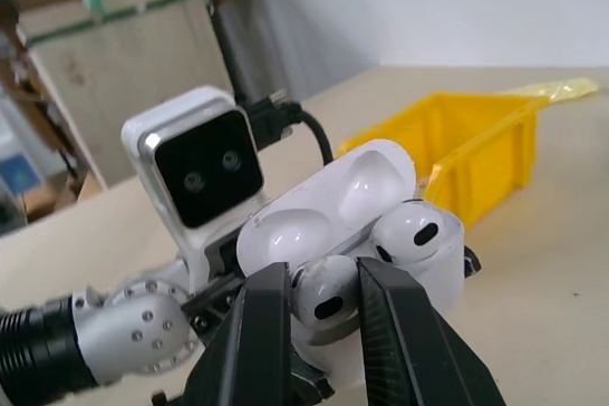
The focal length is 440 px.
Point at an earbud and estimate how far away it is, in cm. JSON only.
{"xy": [324, 283], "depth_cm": 9.9}
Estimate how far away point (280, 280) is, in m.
0.09
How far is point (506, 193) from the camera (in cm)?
40.1
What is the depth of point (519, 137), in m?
0.38
